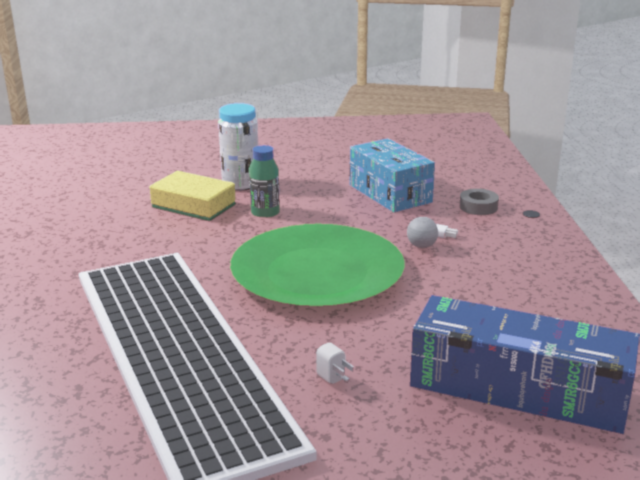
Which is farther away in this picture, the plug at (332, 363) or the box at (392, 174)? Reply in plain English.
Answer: The box, by depth.
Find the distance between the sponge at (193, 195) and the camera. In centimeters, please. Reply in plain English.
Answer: It's roughly 123.8 centimetres from the lens.
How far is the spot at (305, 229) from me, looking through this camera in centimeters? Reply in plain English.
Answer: The camera is 118.1 centimetres from the spot at (305, 229).
